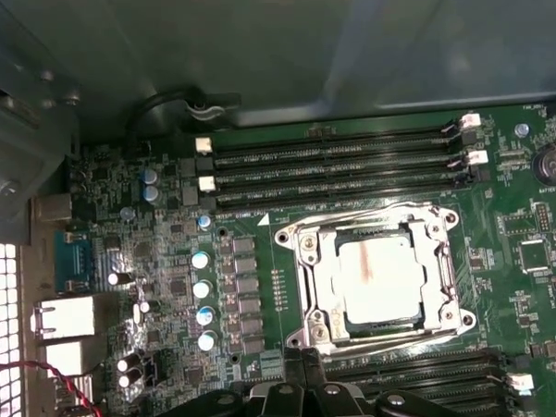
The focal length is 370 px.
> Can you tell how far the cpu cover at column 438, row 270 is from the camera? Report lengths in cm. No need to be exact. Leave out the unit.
19
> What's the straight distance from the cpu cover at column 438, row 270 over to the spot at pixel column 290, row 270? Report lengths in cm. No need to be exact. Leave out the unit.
8
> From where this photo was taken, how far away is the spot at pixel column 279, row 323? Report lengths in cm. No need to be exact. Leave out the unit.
19
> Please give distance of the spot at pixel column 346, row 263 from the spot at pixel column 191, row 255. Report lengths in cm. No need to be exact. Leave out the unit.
8
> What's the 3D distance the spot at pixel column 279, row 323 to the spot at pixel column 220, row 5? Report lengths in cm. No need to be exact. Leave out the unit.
15
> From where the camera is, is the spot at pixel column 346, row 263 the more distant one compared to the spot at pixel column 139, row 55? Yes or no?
yes
